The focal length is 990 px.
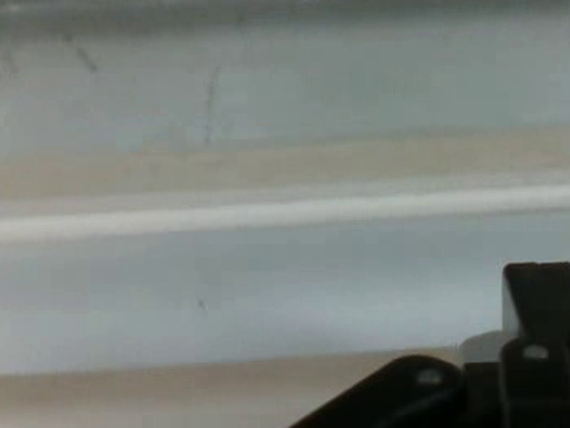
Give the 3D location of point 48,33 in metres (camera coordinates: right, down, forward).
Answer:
(-0.109, -0.084, 0.474)

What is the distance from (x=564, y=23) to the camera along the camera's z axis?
1.462 ft

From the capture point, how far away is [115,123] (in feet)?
1.488

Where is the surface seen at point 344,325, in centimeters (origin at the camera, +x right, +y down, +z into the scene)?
(2.5, 4.6, 40.7)

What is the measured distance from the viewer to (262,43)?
0.460m

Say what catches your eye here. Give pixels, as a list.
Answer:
- door glass (380, 74)

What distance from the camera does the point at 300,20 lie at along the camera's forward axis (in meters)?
0.462

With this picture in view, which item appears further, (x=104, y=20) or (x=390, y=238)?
(x=104, y=20)

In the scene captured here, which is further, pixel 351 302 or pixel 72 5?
pixel 72 5

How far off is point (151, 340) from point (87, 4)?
167 millimetres

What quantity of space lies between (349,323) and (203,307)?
6.1 cm

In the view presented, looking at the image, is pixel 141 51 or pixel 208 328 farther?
pixel 141 51

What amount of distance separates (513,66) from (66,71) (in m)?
0.204

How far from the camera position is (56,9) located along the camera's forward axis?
477 mm

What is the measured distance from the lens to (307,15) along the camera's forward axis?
463 millimetres

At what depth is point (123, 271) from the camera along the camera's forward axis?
42.6cm

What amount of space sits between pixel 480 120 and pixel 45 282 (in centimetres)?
19.9

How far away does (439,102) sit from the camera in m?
0.439
